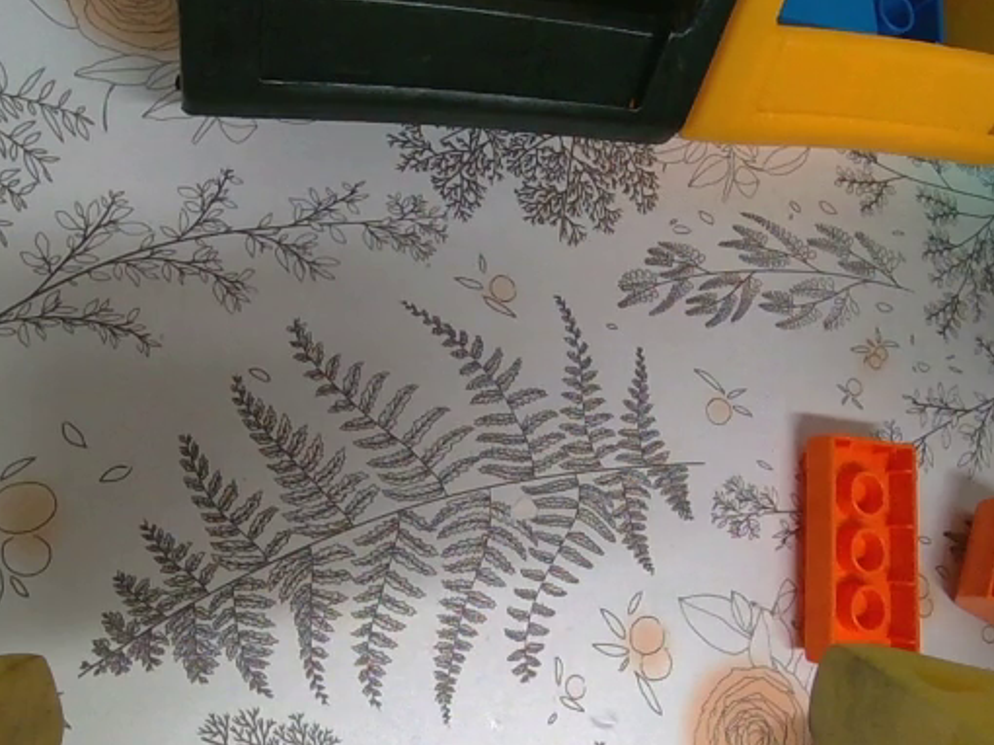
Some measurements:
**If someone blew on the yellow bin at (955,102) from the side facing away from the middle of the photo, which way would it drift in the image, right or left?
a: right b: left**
b

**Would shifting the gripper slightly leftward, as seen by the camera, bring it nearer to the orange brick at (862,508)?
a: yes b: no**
b

